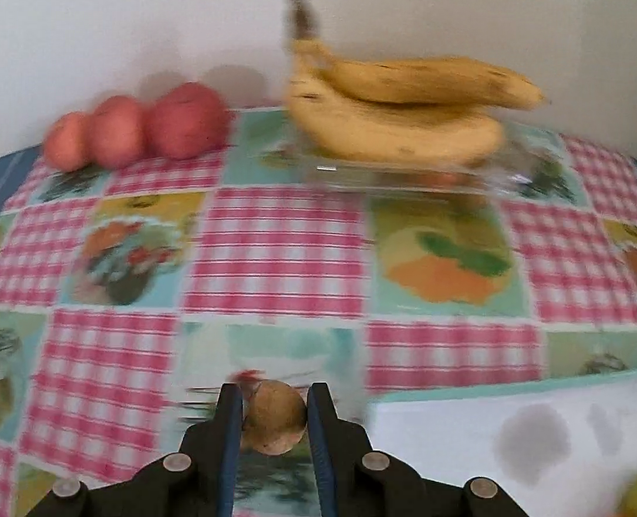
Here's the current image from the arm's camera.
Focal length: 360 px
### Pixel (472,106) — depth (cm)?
25.4 centimetres

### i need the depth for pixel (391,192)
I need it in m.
0.287 metres

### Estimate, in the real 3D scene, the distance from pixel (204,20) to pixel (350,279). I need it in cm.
29.9 centimetres

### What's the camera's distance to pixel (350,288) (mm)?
236 millimetres

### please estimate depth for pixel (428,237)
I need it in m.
0.260 metres

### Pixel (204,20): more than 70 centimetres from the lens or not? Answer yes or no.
No

